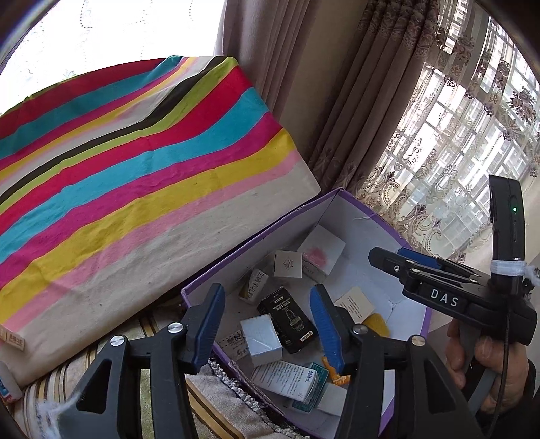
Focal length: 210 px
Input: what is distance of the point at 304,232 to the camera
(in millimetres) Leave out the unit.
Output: 368
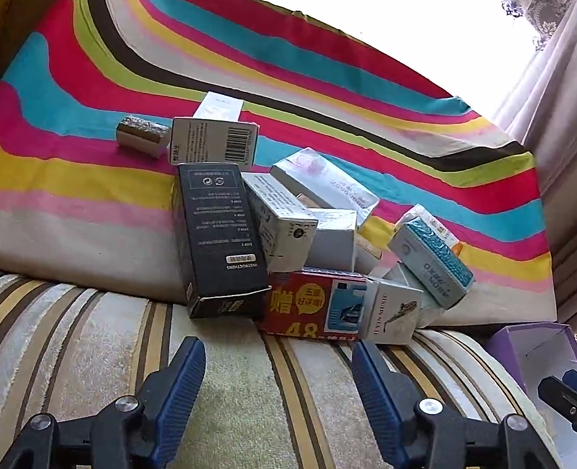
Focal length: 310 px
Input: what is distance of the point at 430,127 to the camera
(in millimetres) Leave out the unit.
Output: 646
